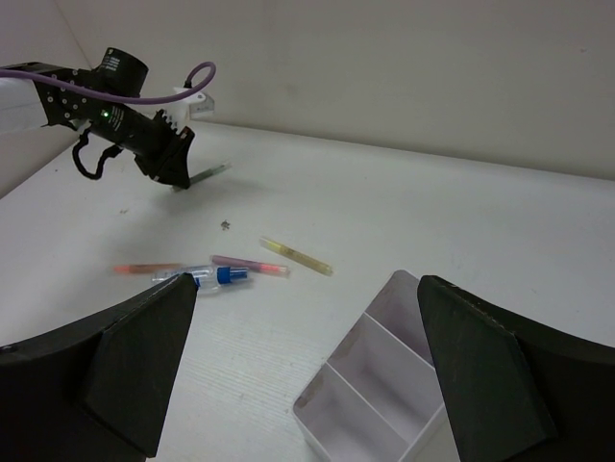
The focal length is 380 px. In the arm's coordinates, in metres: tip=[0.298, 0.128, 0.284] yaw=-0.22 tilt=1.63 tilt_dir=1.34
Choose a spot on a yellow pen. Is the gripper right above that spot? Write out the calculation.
Yellow pen: pixel (302, 259)
Spot straight below the gripper: below the picture
Gap right in the picture ≈ -0.042 m
Gap up in the picture ≈ 0.247 m
Picture right, in the arm's axes = (cos(yaw), sin(yaw)) = (cos(-0.22), sin(-0.22)) = (0.976, -0.218)
Picture up, in the arm's axes = (-sin(yaw), cos(yaw)) = (0.218, 0.976)
Move = gap right × picture right + gap up × picture up = -0.042 × (0.976, -0.218) + 0.247 × (0.218, 0.976) = (0.013, 0.250) m
New position = tip + move = (0.298, 0.128) + (0.013, 0.250) = (0.311, 0.378) m
Length of the move = √(0.013² + 0.250²) = 0.250 m
Lined up (within 0.02 m)? 0.250 ≥ 0.02, so no
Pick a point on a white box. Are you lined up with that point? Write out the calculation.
White box: pixel (394, 382)
Spot straight below the gripper: below the picture
Gap right in the picture ≈ 0.055 m
Gap up in the picture ≈ 0.062 m
Picture right, in the arm's axes = (cos(yaw), sin(yaw)) = (cos(-0.22), sin(-0.22)) = (0.976, -0.218)
Picture up, in the arm's axes = (-sin(yaw), cos(yaw)) = (0.218, 0.976)
Move = gap right × picture right + gap up × picture up = 0.055 × (0.976, -0.218) + 0.062 × (0.218, 0.976) = (0.067, 0.049) m
New position = tip + move = (0.298, 0.128) + (0.067, 0.049) = (0.365, 0.177) m
Length of the move = √(0.067² + 0.049²) = 0.083 m
Lined up (within 0.02 m)? 0.083 ≥ 0.02, so no
